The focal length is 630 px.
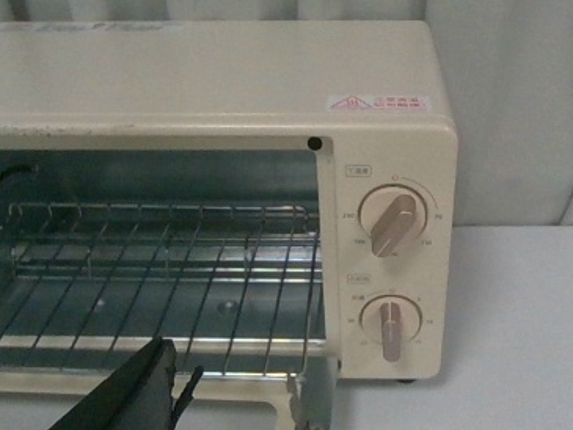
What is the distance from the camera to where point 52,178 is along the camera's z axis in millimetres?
552

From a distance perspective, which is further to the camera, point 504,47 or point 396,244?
point 504,47

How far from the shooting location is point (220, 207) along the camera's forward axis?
53.8 centimetres

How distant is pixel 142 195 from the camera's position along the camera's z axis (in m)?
0.550

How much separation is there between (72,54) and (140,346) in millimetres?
200

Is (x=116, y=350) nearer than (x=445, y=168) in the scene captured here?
No

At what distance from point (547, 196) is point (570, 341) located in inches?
6.33

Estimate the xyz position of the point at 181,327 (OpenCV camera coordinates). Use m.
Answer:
(-0.071, 0.077, 0.439)

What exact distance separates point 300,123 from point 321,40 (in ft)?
0.474

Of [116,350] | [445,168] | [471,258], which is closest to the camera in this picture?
[445,168]

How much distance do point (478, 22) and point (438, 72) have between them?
0.413 ft

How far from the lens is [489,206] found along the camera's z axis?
58.1 centimetres

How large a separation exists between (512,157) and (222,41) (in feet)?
0.904

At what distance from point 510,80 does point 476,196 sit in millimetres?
122

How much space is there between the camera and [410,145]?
307mm

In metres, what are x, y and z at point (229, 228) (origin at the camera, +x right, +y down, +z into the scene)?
(-0.045, 0.011, 0.522)

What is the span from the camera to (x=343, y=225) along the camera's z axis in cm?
33.8

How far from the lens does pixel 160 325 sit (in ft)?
1.420

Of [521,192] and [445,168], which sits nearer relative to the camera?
[445,168]

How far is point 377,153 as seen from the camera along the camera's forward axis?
12.27 inches

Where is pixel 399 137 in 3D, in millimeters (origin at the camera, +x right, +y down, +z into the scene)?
(56, -39, 306)

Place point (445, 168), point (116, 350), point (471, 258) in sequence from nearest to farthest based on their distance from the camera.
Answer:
point (445, 168) → point (116, 350) → point (471, 258)

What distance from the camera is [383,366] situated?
39.6cm
